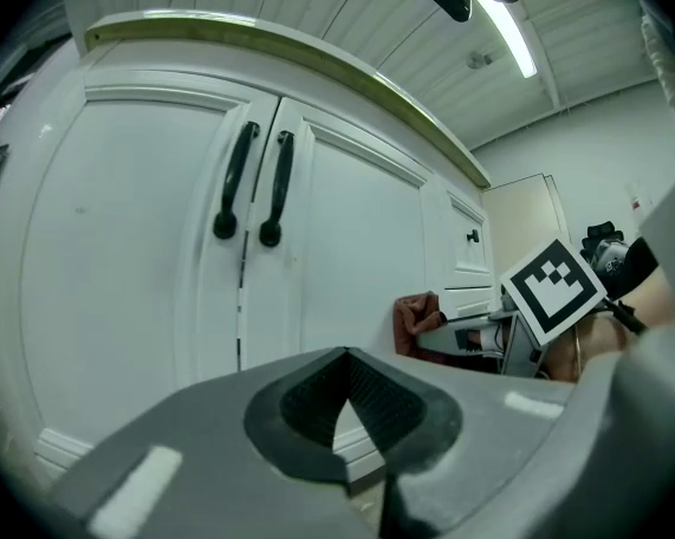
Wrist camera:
Work out how far the surface at 291,105 is from the camera's viewpoint. Give it in mm. Answer in a sentence.
It's roughly 161 mm from the lens.

Which object, the surface at 239,307 or the surface at 448,241, has more distance to the camera? Answer in a sentence.
The surface at 448,241 is deeper.

Taking 100 mm as the threshold, is the surface at 292,350 beyond it from the camera?
yes

Where along the depth axis is the surface at 317,130, counting from the camera (mm)? Tell me briefly.
Roughly 177 mm from the viewpoint.

Who is nearer to the camera, the surface at 485,292 or the surface at 284,291? Tell me briefly.
Looks like the surface at 284,291.

Measure the surface at 292,350 to the surface at 284,291, straight line. Give it in mm. Tell me briefly.
About 53 mm, straight-line.

